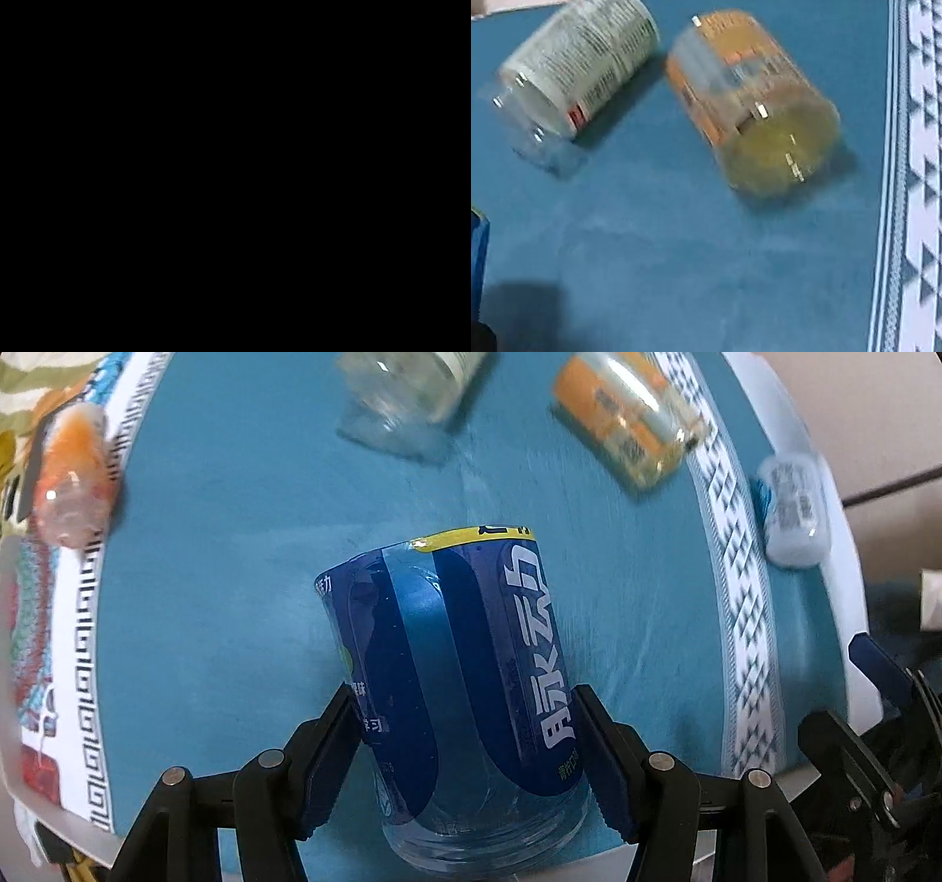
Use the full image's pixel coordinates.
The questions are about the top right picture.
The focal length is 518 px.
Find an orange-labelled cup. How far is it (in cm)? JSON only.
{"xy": [752, 104], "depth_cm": 21.3}
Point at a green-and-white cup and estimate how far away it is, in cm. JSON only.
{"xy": [576, 74], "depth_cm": 26.2}
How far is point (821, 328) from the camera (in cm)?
22.0
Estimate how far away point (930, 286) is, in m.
0.22
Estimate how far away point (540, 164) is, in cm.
29.1
